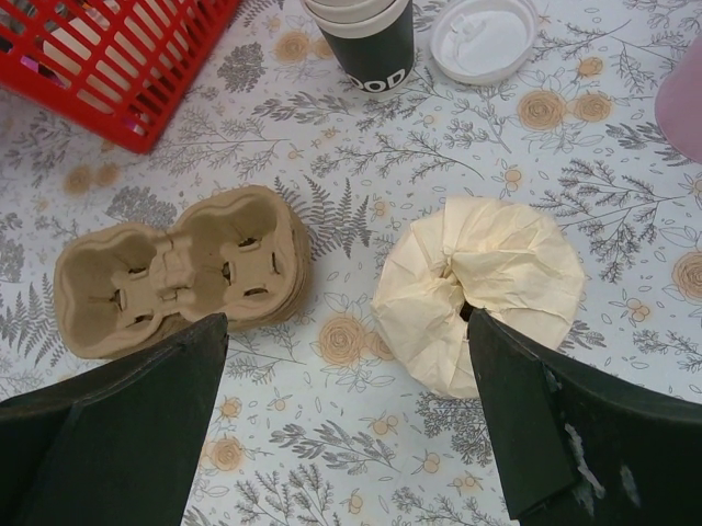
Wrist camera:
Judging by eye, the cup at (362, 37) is 32.8 cm from the camera.
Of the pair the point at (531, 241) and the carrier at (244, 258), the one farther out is the carrier at (244, 258).
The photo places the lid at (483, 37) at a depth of 39.3 cm.
